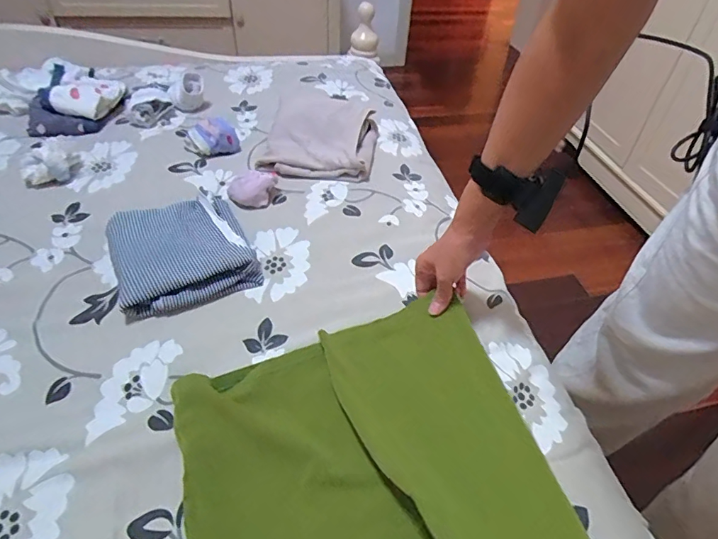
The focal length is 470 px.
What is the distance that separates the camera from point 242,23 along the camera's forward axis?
6.238 feet

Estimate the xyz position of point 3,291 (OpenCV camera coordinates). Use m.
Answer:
(-0.470, 0.029, 0.641)

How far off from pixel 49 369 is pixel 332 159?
53.2cm

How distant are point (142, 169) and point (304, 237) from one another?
33.8 cm

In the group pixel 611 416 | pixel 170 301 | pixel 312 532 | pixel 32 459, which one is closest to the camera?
pixel 312 532

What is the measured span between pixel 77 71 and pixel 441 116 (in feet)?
5.69

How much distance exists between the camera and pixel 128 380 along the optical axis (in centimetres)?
55.8

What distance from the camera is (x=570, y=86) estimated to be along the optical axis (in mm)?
425

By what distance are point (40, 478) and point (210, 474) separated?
0.556 feet

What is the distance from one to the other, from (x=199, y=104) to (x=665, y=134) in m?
1.34

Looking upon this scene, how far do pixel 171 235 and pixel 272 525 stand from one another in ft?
1.36

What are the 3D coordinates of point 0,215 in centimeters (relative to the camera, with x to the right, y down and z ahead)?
(-53.0, -8.0, 71.7)

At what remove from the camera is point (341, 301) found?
2.149ft

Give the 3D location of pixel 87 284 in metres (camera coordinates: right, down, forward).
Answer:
(-0.370, 0.021, 0.656)

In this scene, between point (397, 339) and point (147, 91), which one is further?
point (147, 91)

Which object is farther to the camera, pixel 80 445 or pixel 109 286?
pixel 109 286

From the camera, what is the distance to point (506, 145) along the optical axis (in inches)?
18.51

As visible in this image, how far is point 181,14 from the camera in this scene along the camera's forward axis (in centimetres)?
170.6

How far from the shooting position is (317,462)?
480 mm

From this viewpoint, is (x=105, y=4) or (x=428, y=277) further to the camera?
(x=105, y=4)

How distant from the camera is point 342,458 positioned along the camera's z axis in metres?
0.49

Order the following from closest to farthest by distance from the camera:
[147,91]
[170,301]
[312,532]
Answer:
[312,532], [170,301], [147,91]

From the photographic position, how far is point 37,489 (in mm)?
471
